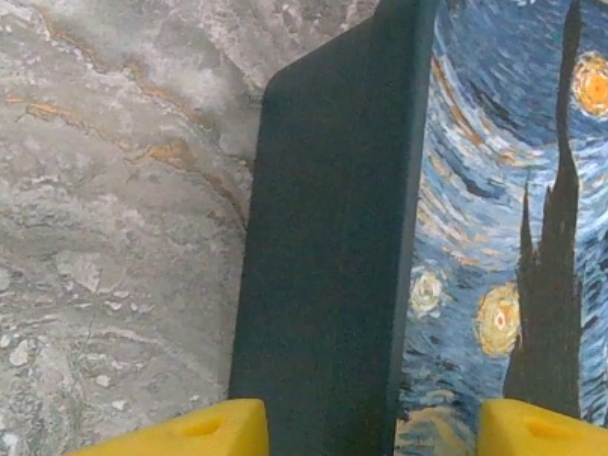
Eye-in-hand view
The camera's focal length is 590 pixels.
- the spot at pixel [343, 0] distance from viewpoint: 16.7 cm
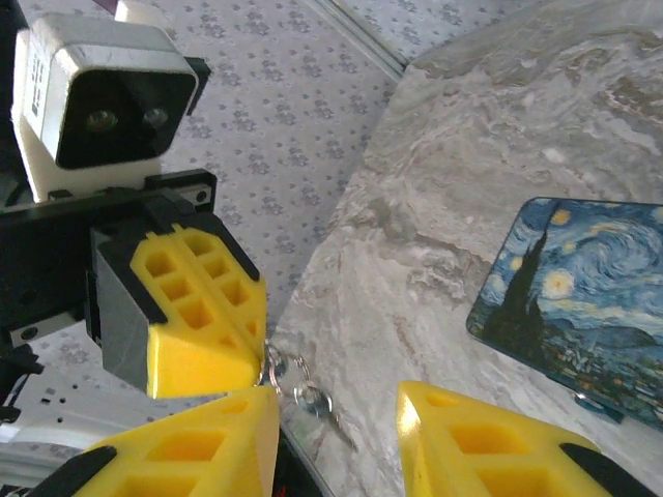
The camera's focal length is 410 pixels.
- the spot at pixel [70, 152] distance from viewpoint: 13.3 cm
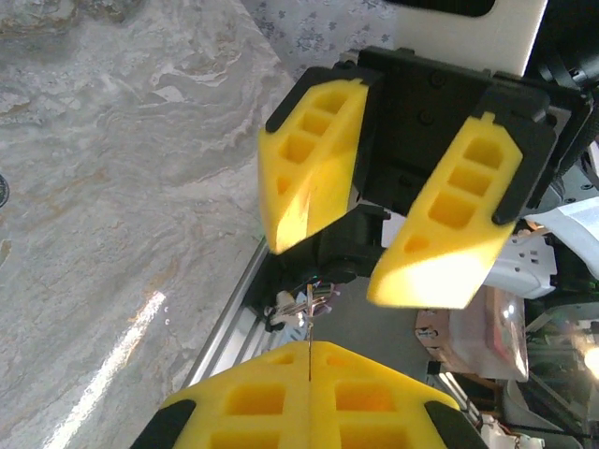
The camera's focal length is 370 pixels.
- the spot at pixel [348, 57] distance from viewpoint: 15.8 cm
